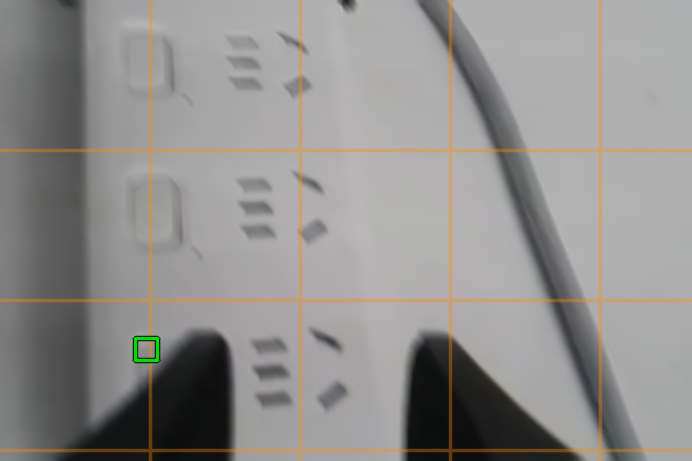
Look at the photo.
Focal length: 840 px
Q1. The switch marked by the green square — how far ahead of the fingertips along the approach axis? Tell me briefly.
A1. 2.7 in forward.

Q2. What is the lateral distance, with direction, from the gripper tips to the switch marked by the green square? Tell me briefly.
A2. About 1.5 in left, I think.

